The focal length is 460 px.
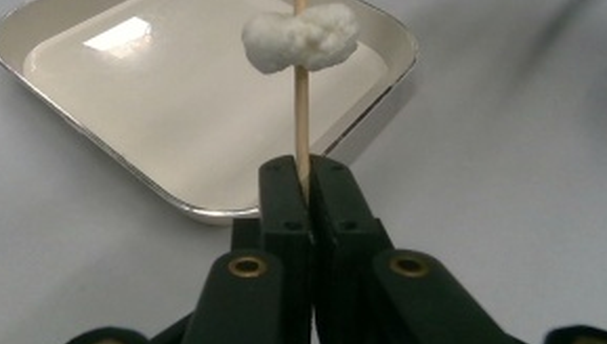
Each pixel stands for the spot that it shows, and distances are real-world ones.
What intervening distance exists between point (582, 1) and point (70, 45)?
0.31 m

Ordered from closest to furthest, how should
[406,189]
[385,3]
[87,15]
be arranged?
1. [406,189]
2. [87,15]
3. [385,3]

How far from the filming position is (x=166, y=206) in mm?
163

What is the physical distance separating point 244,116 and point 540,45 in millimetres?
184

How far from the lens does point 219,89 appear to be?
7.97 inches

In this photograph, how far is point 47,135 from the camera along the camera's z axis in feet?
0.56

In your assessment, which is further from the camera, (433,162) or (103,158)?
(433,162)

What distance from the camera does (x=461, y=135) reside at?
0.22 meters

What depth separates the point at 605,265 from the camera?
0.607ft

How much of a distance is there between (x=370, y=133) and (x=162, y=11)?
0.12 metres

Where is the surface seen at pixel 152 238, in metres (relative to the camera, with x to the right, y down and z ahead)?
(-0.053, 0.023, 0.155)

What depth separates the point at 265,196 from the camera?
8.7 centimetres

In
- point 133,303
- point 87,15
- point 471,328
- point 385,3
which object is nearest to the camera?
point 471,328

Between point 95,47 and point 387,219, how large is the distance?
15.3 cm

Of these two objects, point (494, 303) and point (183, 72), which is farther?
point (183, 72)

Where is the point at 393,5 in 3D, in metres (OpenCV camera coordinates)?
(0.053, -0.099, 0.276)

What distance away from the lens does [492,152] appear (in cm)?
21.3

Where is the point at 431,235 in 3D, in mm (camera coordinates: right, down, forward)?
(48, 24, 179)

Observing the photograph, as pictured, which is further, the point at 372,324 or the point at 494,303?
the point at 494,303

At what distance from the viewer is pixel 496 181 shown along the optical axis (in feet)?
0.66

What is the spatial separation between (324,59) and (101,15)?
0.512 feet

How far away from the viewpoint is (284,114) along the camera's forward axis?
0.20 metres

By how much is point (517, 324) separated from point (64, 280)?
152 millimetres
